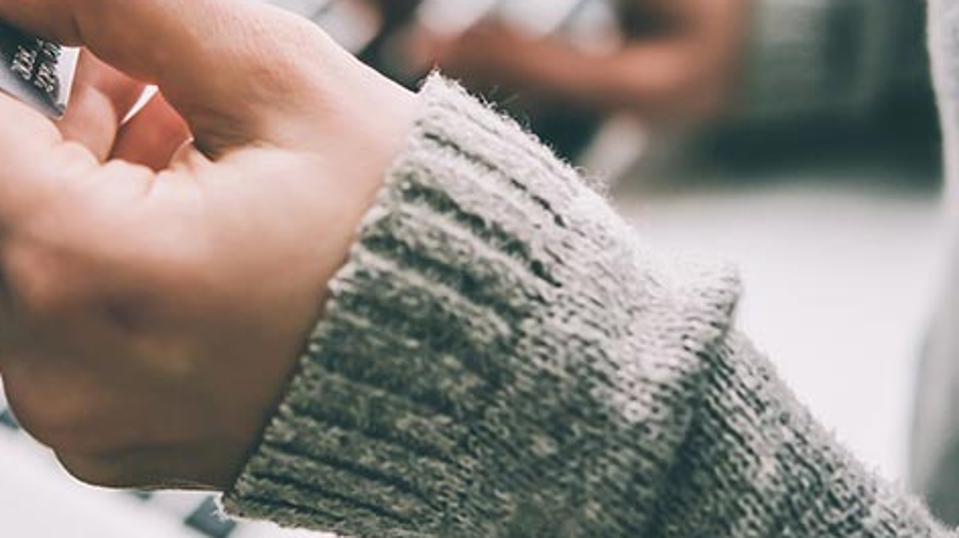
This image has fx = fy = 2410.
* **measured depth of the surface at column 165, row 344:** 56 centimeters.
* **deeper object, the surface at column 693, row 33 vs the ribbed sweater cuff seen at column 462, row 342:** The surface at column 693, row 33.
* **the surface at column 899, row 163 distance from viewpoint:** 86 centimeters.
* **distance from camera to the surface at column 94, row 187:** 56 centimeters.
